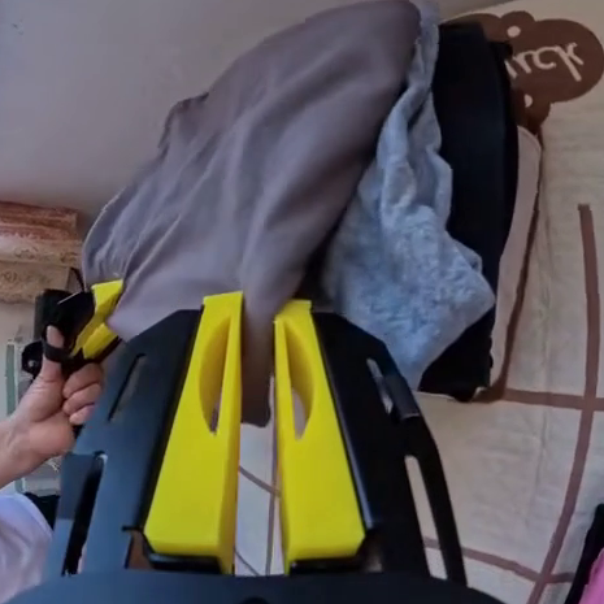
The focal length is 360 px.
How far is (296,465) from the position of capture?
0.226 ft

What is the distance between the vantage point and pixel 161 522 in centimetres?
5.5

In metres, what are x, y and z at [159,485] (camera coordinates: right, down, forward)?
(-0.028, 0.035, 0.061)

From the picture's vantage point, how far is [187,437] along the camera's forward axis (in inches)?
2.79

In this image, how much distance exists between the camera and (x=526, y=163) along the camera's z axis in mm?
213

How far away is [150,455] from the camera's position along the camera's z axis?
0.07 meters

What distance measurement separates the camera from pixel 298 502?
0.205ft

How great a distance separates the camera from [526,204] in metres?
0.21

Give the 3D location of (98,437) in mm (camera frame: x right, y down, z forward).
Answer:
(-45, 29, 68)

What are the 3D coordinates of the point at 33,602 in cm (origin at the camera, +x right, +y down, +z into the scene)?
(-4.2, 4.6, 3.4)

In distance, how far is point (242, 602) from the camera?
0.134 feet

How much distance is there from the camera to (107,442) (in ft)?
0.22
